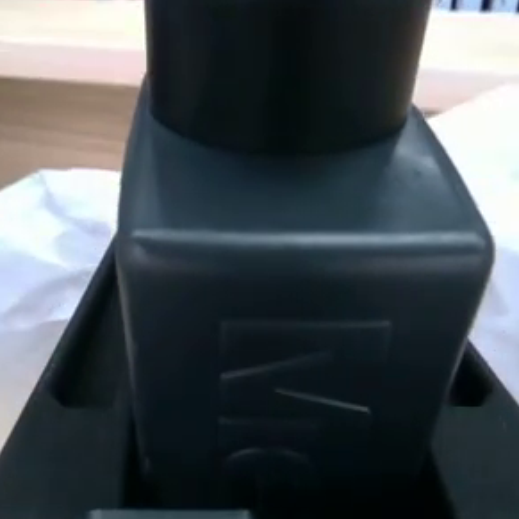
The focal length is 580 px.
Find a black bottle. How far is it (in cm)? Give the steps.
Location: (304, 241)
Opposite edges: (120, 222), (482, 222)
Size in the image = 482 - 120 = 362 px
Real size ≈ 3.6 cm
Depth = focal length * real size / size in the image = 580 * 3.6 / 362 = 5.8 cm
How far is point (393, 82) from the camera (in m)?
0.06
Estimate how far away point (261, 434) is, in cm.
6.7
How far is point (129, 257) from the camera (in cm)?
5.5
